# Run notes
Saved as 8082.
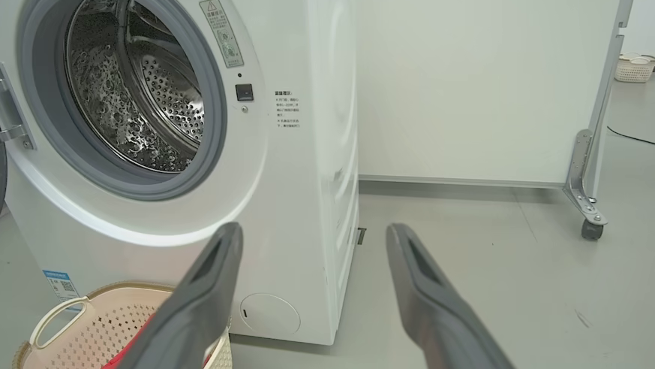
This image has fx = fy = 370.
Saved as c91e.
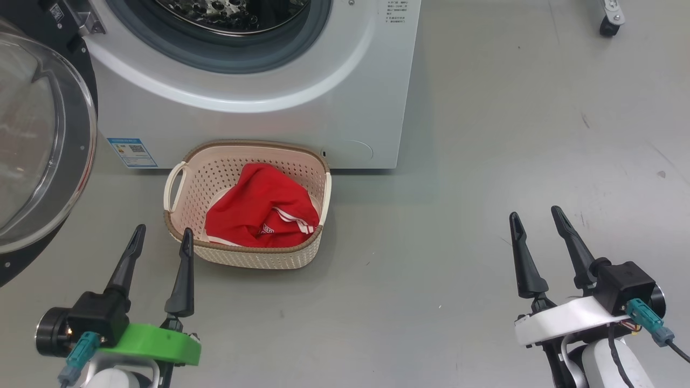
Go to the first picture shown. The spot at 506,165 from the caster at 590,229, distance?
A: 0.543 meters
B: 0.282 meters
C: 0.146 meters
B
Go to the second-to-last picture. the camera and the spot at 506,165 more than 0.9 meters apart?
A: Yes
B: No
A
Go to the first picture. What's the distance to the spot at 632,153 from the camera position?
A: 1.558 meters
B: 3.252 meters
A
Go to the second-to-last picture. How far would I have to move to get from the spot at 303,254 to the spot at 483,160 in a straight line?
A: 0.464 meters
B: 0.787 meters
B
